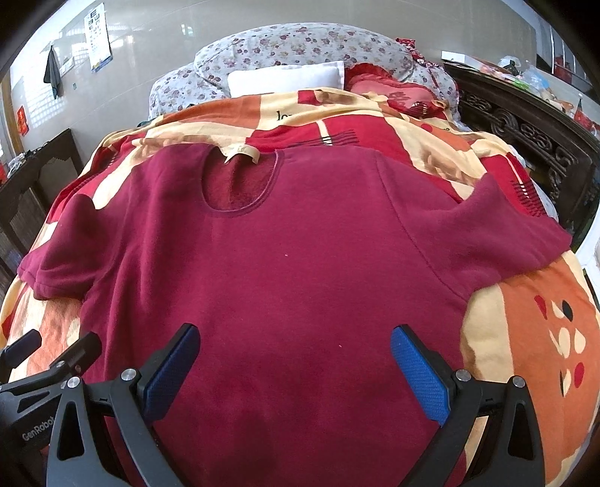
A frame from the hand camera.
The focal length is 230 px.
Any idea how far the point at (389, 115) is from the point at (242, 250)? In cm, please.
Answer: 40 cm
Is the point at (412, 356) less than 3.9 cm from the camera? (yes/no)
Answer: no
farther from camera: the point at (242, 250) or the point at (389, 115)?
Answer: the point at (389, 115)
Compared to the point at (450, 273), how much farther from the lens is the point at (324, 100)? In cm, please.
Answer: 26 cm
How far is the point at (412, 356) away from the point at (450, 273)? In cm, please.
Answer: 10 cm
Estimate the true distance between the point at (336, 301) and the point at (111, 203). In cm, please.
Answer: 30 cm
